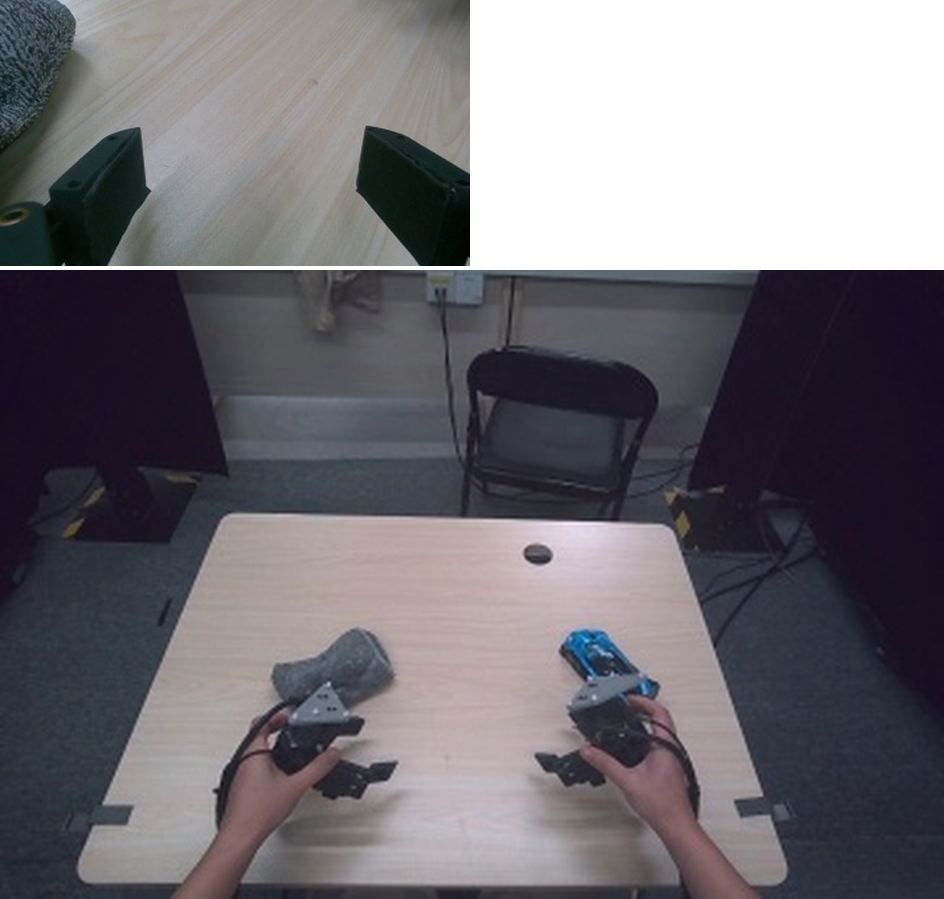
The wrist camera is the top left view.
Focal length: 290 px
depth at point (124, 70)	6.0 in
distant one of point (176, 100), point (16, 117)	Point (176, 100)
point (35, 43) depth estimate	4.6 in
